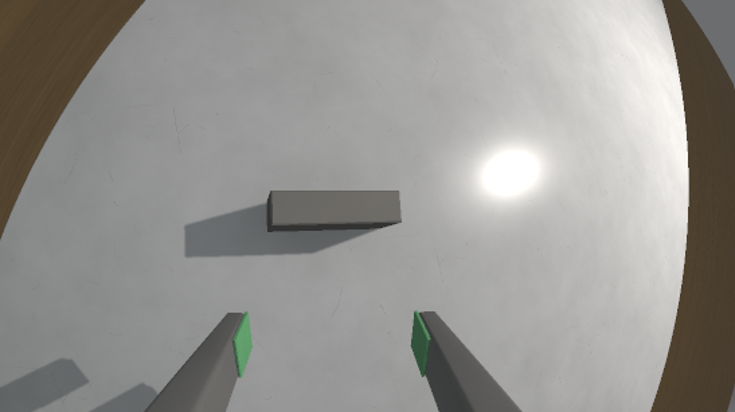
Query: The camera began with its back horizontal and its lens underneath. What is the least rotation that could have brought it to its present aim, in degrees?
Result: 21 degrees
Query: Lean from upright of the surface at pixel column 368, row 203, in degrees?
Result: 90 degrees
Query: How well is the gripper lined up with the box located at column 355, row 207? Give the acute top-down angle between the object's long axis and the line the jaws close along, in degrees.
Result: 3 degrees
